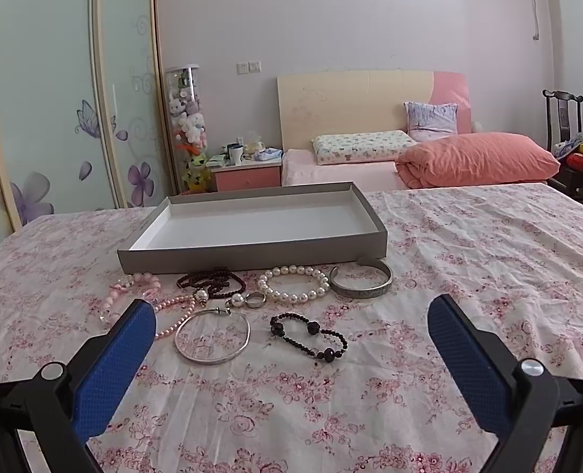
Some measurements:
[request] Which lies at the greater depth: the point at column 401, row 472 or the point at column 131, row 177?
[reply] The point at column 131, row 177
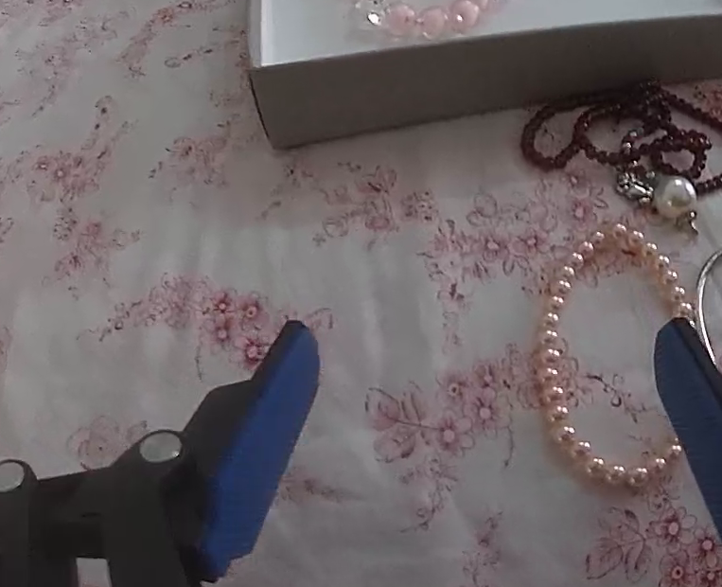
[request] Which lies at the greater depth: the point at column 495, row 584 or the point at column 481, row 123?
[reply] The point at column 481, row 123
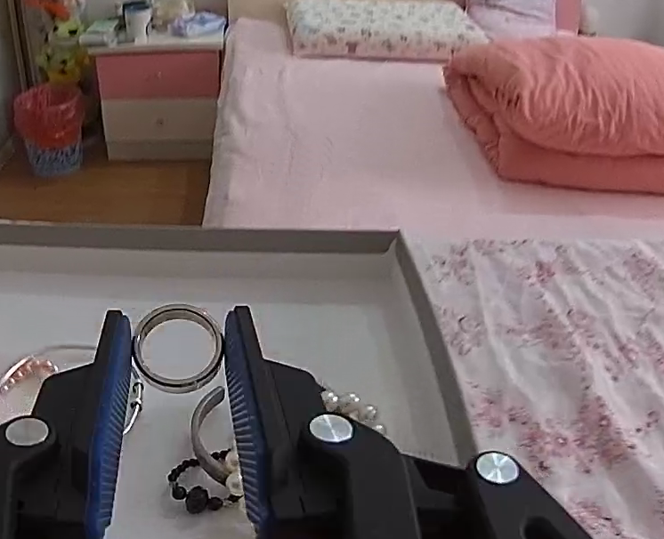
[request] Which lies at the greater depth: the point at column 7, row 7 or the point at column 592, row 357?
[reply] The point at column 7, row 7
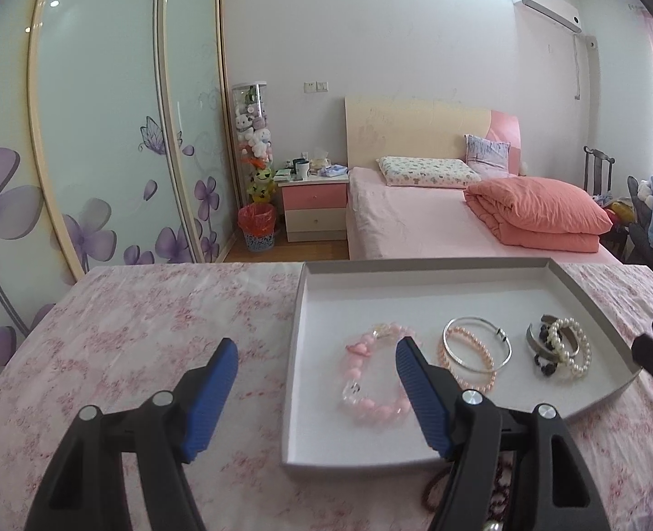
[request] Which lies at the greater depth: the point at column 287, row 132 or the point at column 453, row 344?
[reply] The point at column 287, row 132
